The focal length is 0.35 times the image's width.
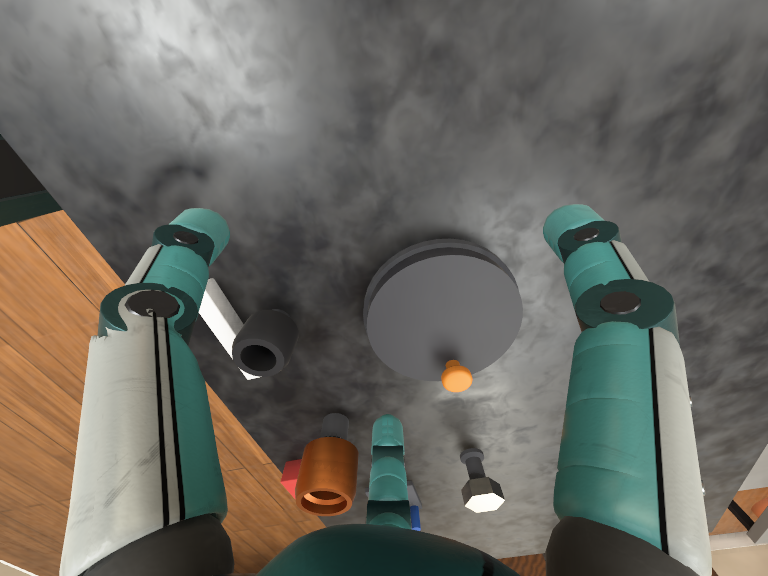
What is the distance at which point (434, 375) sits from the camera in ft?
1.163

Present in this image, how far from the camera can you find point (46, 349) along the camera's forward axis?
4.368 feet

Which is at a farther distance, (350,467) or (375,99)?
(350,467)

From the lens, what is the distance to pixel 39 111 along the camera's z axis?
0.250 m

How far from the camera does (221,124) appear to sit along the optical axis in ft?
0.842

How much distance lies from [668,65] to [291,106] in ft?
1.043

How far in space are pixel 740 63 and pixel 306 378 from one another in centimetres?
54.3

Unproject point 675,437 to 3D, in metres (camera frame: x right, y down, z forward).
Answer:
(0.046, 0.024, 0.046)

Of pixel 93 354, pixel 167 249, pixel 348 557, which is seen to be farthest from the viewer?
pixel 167 249

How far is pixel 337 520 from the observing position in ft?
2.050

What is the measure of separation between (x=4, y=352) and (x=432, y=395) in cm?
204.7

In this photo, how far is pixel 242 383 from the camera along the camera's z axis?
41.6 cm

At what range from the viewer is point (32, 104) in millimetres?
248

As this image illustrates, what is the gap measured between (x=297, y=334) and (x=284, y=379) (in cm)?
12.6

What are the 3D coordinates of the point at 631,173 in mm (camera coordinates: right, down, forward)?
(241, -112, 281)

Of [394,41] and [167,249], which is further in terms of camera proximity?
[394,41]

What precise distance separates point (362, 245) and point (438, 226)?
84 millimetres

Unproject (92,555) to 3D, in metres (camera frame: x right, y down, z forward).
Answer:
(-0.038, 0.035, 0.038)

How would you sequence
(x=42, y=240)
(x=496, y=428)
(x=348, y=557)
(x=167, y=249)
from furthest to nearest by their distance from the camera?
(x=42, y=240)
(x=496, y=428)
(x=167, y=249)
(x=348, y=557)

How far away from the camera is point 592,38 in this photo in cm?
23.0

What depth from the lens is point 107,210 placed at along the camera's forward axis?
0.960 ft

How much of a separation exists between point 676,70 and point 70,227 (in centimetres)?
160.7

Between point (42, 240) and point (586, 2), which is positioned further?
point (42, 240)
